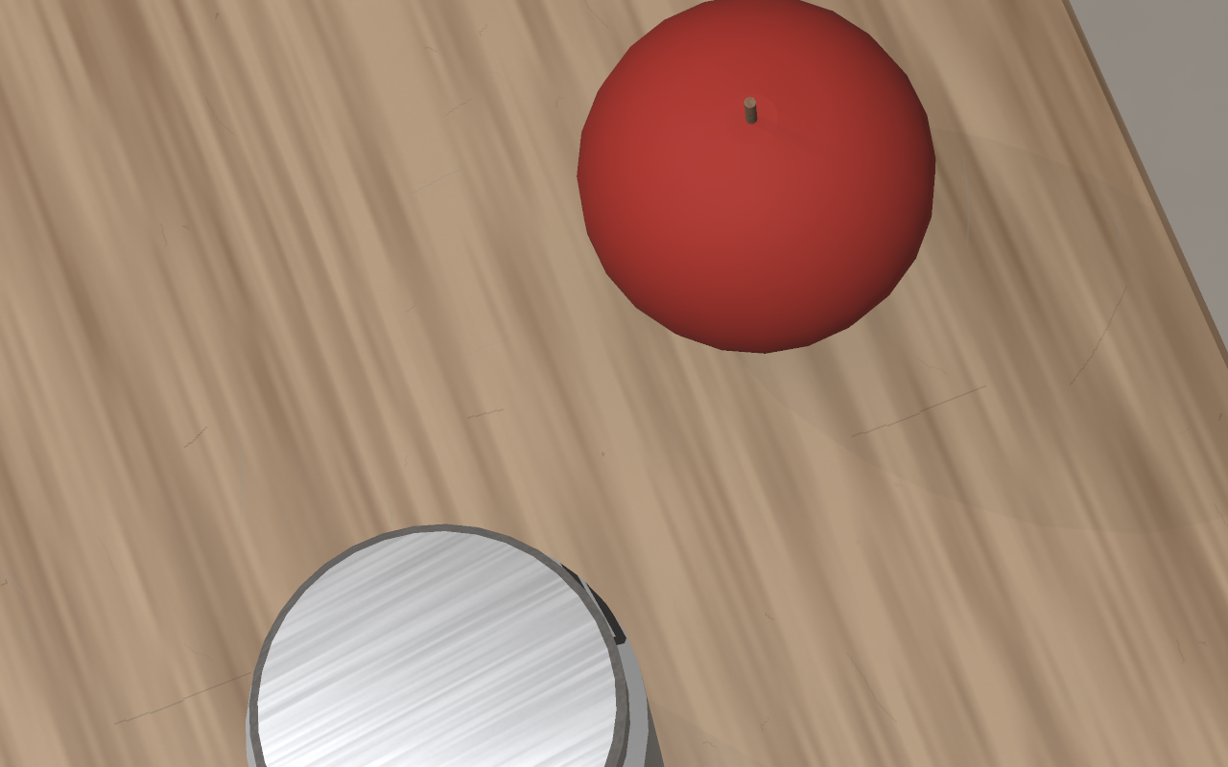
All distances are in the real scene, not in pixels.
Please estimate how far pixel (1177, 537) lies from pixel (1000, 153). About 100 mm, straight-line.
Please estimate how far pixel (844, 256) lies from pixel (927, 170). About 31 mm, straight-line.
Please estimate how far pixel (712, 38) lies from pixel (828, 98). About 29 mm, straight-line.
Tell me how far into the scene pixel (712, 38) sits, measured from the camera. It's roughly 954 mm from the lens.
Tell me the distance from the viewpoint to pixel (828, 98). That's 945 mm.
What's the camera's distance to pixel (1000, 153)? It's about 1015 mm away.
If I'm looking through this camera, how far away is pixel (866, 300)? I'd estimate 963 mm.
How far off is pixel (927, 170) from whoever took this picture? 964 mm.
